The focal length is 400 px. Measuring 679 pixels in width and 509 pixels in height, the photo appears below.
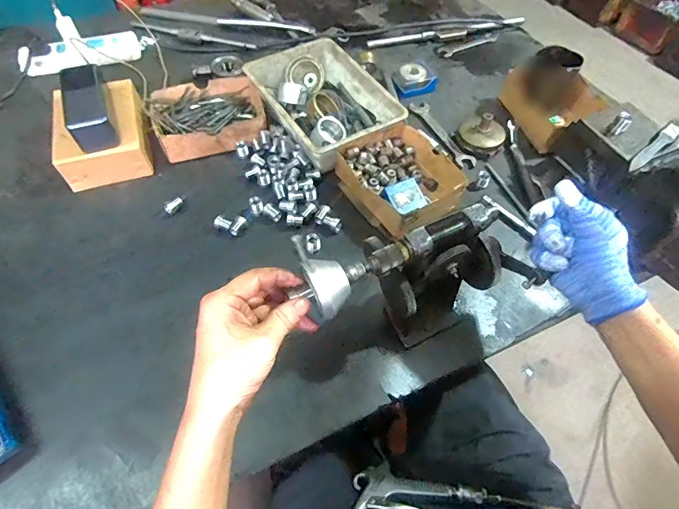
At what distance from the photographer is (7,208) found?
1.900 feet

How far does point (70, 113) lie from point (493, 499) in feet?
2.46

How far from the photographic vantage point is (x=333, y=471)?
533 millimetres

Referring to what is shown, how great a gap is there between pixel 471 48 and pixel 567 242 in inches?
25.03

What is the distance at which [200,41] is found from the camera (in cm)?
81.5

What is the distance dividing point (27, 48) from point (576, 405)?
1433 mm

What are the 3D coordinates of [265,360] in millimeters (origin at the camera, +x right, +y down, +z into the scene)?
(-53, 76, 289)

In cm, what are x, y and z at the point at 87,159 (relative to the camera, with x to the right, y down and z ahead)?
(-36.5, -13.8, 57.6)

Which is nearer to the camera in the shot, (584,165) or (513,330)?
(513,330)

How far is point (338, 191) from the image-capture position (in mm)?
615

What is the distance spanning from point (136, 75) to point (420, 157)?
55.4 centimetres

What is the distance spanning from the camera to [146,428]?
0.42 meters

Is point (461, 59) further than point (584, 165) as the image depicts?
Yes

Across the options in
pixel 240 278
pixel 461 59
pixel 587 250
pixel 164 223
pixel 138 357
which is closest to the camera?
pixel 240 278

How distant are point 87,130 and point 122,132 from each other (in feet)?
0.22

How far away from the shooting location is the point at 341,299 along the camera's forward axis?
1.074ft

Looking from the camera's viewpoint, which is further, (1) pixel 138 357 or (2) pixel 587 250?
(1) pixel 138 357

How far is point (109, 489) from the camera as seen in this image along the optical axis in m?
0.39

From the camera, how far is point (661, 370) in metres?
0.37

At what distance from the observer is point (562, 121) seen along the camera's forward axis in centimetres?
73.4

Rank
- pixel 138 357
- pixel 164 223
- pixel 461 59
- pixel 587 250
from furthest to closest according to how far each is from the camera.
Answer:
pixel 461 59 → pixel 164 223 → pixel 138 357 → pixel 587 250

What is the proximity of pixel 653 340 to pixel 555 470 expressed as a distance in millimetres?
266

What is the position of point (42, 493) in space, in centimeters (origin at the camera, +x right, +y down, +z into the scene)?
(-28.9, 23.3, 38.8)
